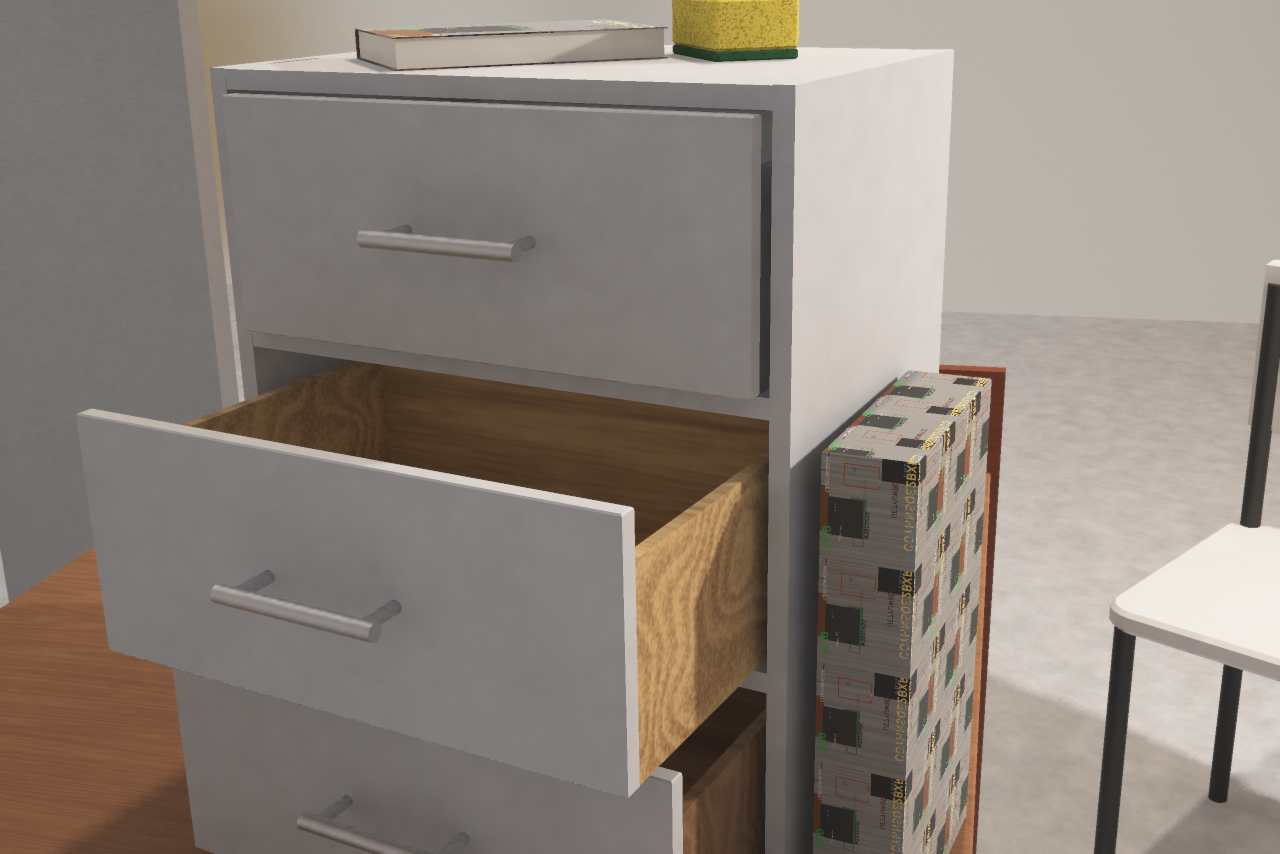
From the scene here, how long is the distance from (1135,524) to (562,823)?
9.238ft

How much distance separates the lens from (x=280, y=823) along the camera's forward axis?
0.95 meters

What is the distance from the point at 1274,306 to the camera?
205.2 centimetres

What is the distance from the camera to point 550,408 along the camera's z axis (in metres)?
1.03

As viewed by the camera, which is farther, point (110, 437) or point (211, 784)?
point (211, 784)

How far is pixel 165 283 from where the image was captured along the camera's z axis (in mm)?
2037

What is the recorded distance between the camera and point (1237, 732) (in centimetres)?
249.7

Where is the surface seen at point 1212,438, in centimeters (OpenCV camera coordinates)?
(153.5, 3.1, 395.6)

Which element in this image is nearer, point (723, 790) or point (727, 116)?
point (727, 116)

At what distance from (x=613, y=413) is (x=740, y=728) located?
0.26 metres

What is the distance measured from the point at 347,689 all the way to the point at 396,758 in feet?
0.28

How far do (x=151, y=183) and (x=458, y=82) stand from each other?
1.27 m

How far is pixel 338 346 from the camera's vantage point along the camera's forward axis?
958mm

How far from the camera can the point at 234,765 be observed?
957 mm

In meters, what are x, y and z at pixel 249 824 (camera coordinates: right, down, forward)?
(-0.256, 0.260, 0.966)

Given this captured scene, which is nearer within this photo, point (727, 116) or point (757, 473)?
point (727, 116)

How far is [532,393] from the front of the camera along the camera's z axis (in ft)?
3.40
